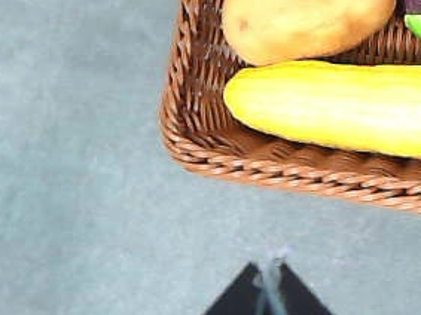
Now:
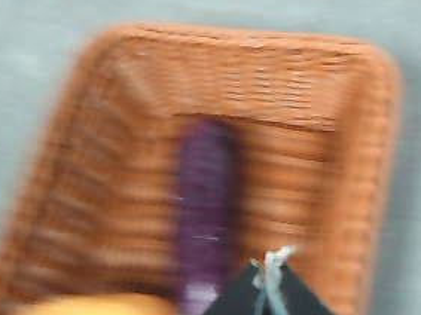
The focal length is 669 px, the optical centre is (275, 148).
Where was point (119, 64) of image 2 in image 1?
out of view
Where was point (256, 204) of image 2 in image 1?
out of view
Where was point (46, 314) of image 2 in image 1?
out of view
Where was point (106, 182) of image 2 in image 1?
out of view
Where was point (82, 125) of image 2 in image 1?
out of view
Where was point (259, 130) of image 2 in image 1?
out of view
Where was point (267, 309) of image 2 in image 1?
on the gripper
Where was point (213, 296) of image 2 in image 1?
out of view
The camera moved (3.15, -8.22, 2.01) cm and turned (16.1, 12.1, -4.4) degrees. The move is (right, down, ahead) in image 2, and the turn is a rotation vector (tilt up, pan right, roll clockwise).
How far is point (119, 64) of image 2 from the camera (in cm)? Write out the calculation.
Same point in image 1: out of view, so can't triangulate
Estimated depth: about 40.7 cm
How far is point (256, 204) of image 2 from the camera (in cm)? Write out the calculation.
Same point in image 1: out of view, so can't triangulate
Estimated depth: about 40.0 cm
